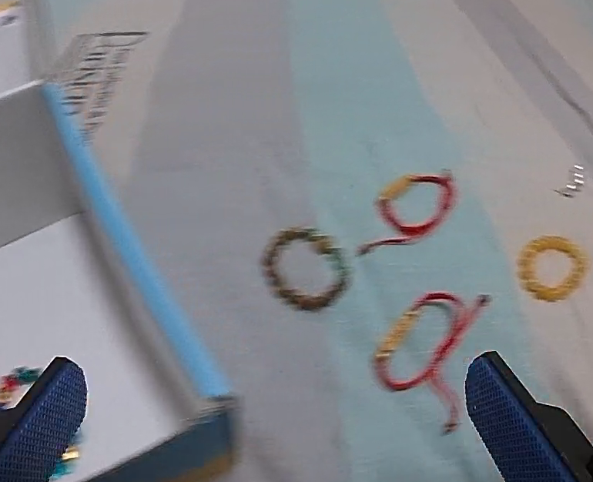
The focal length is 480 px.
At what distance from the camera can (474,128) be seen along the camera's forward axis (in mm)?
457

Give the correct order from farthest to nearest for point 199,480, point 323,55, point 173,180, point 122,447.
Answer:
point 323,55, point 173,180, point 122,447, point 199,480

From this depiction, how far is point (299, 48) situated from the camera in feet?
1.771

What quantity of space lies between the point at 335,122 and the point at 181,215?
7.15 inches

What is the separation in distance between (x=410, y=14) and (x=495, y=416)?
0.673m

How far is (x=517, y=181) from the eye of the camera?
1.340ft

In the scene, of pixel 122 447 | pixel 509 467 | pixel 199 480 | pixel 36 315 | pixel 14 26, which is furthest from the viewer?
pixel 14 26

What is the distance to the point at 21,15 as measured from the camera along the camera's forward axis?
0.411 m

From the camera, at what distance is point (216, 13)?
59.5 cm

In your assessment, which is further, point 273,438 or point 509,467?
point 273,438

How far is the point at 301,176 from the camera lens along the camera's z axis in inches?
15.26

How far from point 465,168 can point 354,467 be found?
28.3 cm

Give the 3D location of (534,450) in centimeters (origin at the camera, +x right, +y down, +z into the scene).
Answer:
(4.6, 4.0, 7.6)

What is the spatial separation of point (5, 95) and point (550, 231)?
16.88 inches

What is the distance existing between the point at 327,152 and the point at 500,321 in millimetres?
204

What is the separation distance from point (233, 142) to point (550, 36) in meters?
0.603

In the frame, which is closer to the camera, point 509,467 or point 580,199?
point 509,467

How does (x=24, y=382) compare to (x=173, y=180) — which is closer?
(x=24, y=382)

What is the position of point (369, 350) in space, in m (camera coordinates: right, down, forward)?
(0.047, 0.070, 0.295)

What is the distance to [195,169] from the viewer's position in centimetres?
38.4

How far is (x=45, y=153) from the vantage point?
290 millimetres

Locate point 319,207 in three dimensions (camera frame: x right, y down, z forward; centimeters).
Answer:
(1.8, -2.6, 36.6)

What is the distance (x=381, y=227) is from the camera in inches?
14.06
